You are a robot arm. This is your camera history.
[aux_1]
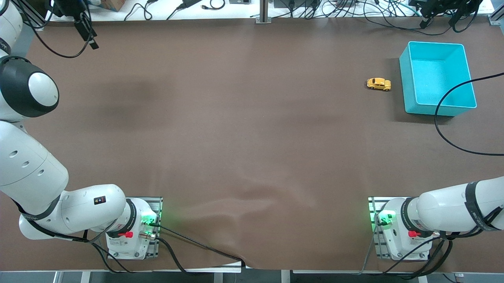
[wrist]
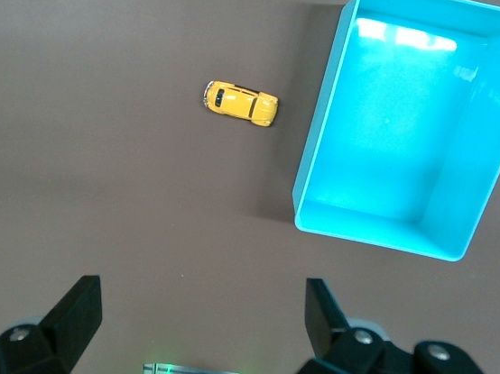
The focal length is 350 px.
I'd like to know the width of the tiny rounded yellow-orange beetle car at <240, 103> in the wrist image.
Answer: approx. 0.043 m
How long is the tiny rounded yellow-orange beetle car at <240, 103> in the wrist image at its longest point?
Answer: approx. 0.111 m
